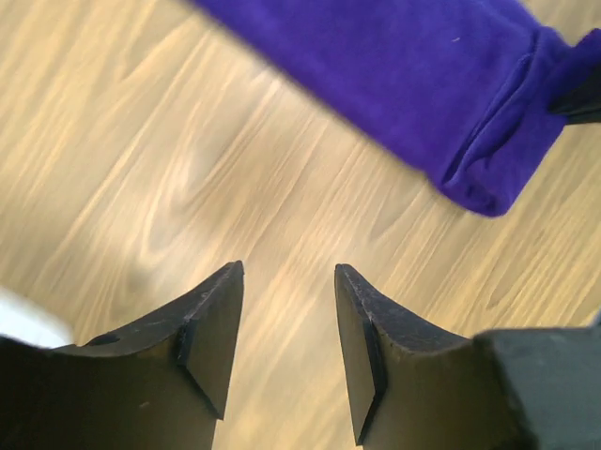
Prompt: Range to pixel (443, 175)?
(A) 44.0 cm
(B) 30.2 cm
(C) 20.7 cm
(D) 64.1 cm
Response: (B)

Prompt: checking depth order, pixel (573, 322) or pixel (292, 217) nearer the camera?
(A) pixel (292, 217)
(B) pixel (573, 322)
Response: (A)

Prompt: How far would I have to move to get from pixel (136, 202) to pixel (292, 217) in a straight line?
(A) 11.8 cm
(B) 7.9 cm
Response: (A)

